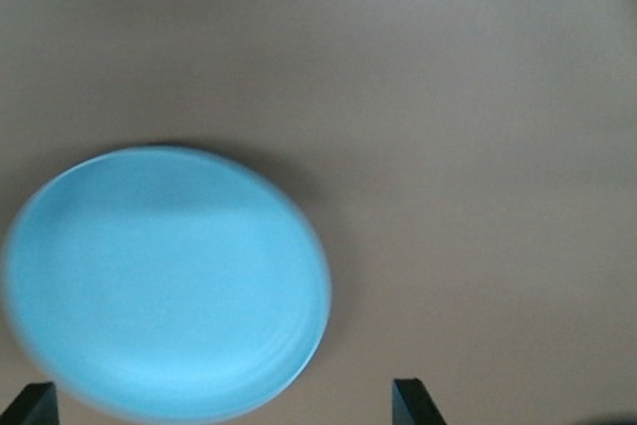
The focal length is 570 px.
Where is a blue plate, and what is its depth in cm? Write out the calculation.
Pixel: (165, 280)
Opposite edges: (21, 211), (310, 356)
Span in pixels = √((310 − 21)² + (356 − 211)²) = 323 px
Actual span ≈ 21.1 cm
Distance = focal length × actual span ÷ span in pixels = 570 × 21.1 ÷ 323 = 37.2 cm
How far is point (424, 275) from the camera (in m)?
0.369
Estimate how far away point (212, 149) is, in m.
0.342
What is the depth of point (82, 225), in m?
0.363
